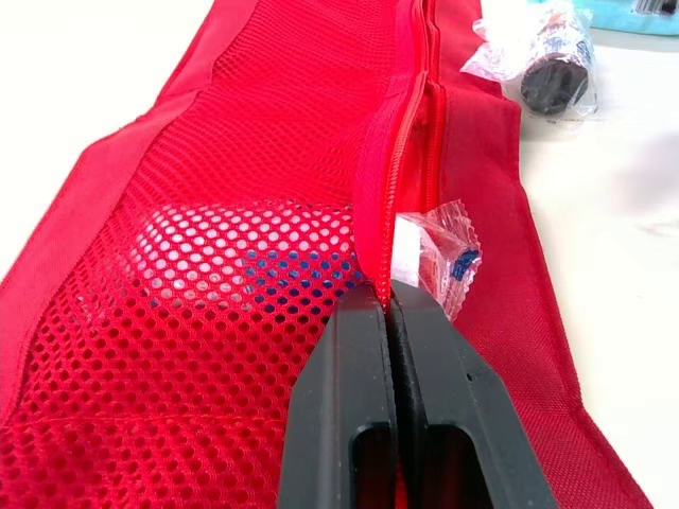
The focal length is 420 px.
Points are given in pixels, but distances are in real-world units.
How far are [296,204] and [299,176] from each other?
2.1 cm

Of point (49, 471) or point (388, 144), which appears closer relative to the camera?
point (49, 471)

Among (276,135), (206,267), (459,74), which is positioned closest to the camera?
(206,267)

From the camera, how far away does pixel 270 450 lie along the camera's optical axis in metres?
0.086

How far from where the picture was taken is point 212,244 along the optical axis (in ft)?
0.373

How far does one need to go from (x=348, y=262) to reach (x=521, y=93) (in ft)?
0.488

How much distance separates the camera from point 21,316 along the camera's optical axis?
0.389 feet

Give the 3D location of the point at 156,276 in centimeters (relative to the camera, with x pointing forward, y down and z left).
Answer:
(10.9, 0.5, 4.9)

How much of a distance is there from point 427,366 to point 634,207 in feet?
0.472

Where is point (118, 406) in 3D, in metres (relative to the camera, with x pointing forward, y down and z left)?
(0.095, 0.034, 0.052)

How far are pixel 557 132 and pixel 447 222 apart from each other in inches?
3.86

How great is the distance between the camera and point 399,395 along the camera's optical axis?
66 millimetres

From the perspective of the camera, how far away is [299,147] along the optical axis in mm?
150

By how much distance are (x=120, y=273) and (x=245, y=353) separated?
0.045 metres

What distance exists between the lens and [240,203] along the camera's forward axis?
0.128m

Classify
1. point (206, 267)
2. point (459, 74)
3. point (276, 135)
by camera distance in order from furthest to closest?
point (459, 74) > point (276, 135) > point (206, 267)

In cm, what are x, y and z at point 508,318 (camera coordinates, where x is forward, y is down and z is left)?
(13.4, 2.0, -5.3)

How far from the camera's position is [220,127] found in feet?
0.529

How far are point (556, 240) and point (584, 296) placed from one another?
0.025 m

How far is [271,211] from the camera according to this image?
12.2 centimetres

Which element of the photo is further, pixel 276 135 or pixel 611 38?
pixel 611 38

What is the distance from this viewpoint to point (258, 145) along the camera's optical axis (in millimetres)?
151
